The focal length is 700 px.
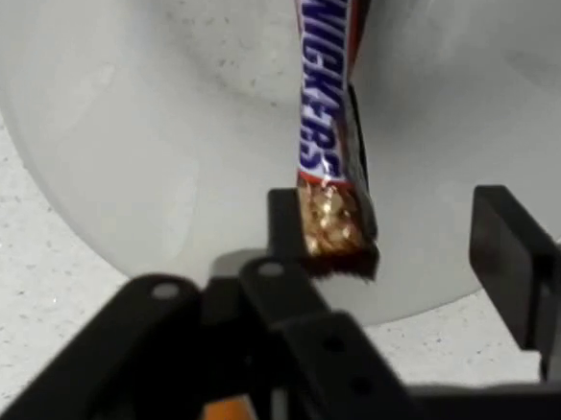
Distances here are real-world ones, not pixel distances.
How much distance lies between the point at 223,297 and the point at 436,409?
4.6cm

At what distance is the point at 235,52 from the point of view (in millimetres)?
259

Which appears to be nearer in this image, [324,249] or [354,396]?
[354,396]

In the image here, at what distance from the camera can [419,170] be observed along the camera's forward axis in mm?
290

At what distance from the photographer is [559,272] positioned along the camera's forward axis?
0.128m

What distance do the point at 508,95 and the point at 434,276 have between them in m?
0.078

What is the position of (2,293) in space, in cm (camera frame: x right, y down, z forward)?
(-12.4, 3.7, 31.5)

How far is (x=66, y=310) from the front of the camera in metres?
0.325

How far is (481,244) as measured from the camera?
0.165m

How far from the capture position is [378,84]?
28.2cm

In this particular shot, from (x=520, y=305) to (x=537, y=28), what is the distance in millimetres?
164

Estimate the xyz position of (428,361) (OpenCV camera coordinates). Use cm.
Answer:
(7.8, 8.0, 38.0)

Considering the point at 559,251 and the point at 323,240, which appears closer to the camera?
the point at 559,251

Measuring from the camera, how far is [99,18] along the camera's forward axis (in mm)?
240

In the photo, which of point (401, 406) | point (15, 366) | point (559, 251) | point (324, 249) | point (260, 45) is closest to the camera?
point (401, 406)

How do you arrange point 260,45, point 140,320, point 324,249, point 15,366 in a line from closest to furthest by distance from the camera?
point 140,320
point 324,249
point 260,45
point 15,366

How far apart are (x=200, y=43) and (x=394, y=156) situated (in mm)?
93

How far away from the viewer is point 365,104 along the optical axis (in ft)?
0.937

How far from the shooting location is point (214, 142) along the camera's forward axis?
265 millimetres

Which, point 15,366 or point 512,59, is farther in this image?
point 15,366

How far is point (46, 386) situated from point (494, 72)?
229 millimetres

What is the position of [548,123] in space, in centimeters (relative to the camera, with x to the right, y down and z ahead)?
(10.6, -3.5, 28.1)
